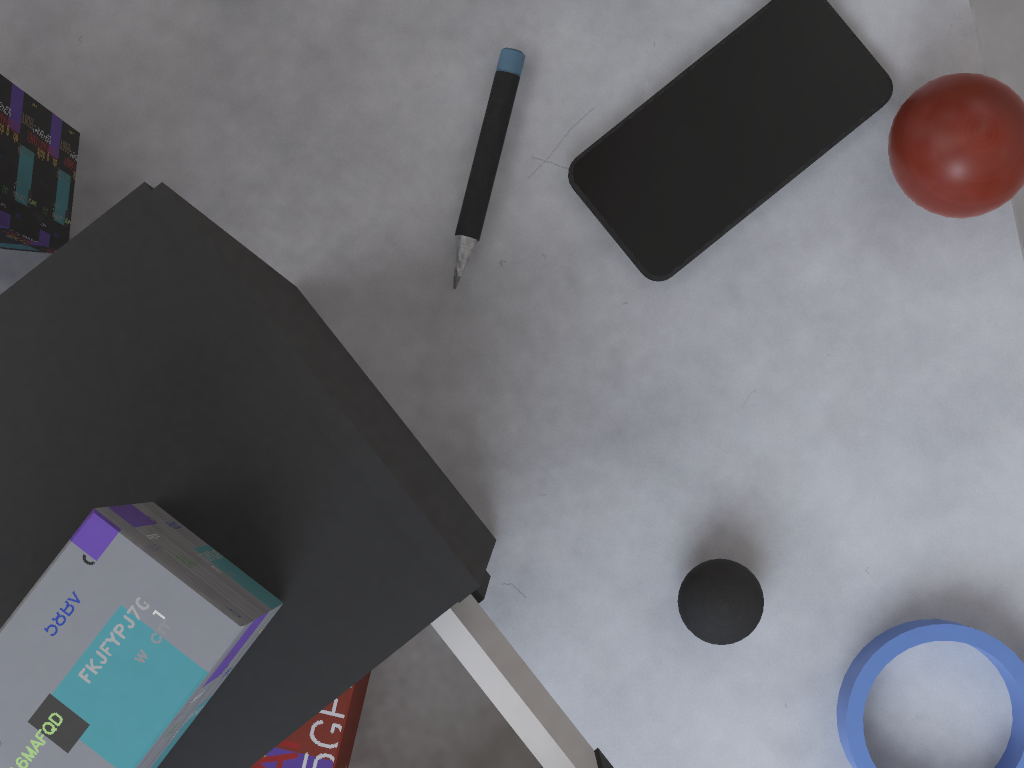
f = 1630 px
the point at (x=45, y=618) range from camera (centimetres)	42.0
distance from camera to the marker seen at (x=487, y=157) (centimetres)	78.0
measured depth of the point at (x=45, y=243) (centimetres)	75.4
